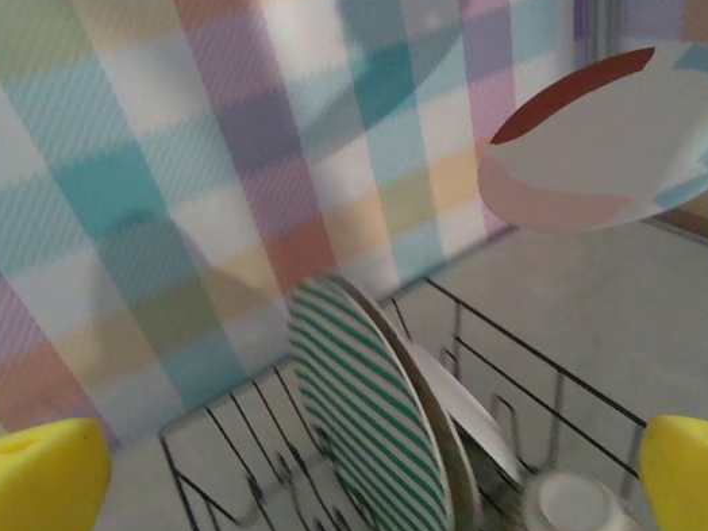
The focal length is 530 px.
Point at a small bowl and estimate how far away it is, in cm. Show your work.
Pixel: (566, 522)
Edges: (506, 520), (635, 520)
Size in pixels = 635 − 506 = 129 px
Actual size ≈ 9.6 cm
Distance = focal length × actual size ÷ size in pixels = 530 × 9.6 ÷ 129 = 39.4 cm
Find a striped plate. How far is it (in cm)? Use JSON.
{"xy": [362, 400], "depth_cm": 43.2}
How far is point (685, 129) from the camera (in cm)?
44.8
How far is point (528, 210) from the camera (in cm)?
47.5
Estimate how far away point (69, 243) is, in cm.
56.1
